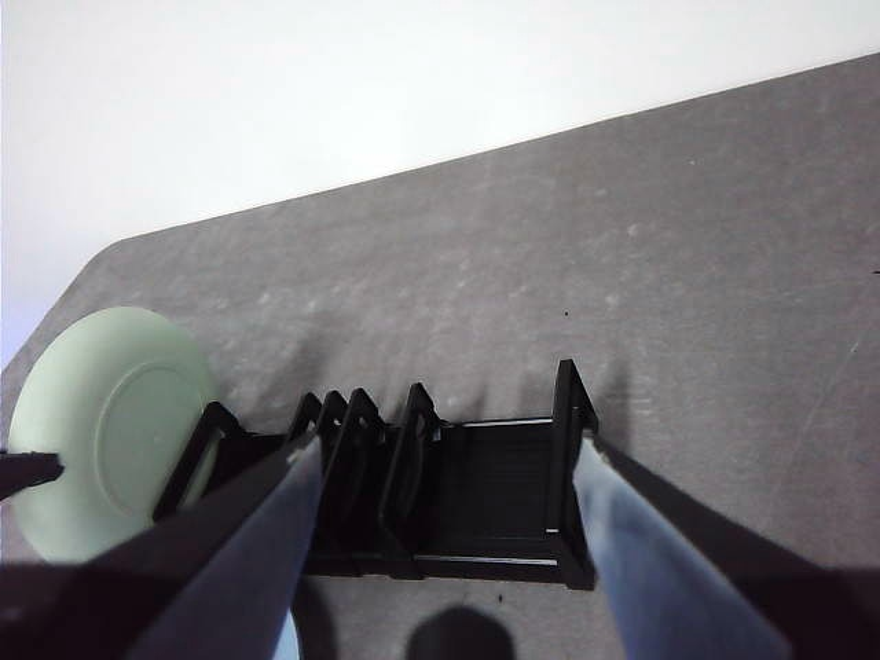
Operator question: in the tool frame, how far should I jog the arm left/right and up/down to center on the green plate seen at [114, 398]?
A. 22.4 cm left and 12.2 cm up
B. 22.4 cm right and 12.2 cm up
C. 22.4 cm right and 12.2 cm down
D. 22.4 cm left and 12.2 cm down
D
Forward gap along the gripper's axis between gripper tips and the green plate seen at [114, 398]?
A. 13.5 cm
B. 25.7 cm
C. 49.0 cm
B
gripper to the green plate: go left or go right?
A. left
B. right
A
